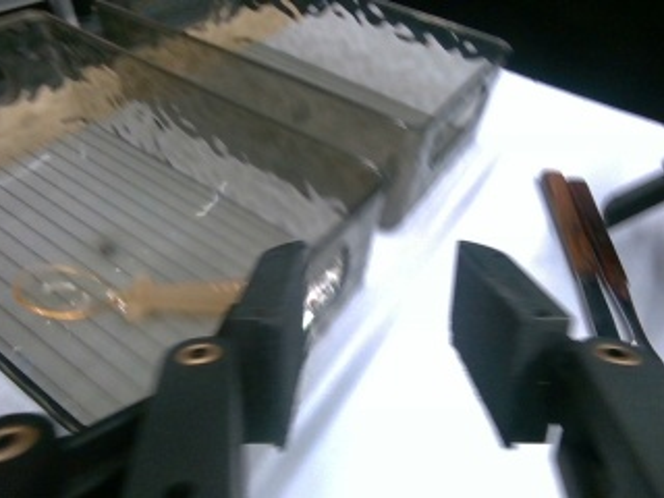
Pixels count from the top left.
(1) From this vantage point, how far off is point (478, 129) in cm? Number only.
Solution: 36.4
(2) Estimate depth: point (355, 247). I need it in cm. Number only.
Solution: 20.7
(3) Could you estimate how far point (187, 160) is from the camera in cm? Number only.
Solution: 29.6
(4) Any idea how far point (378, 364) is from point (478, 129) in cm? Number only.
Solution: 22.9
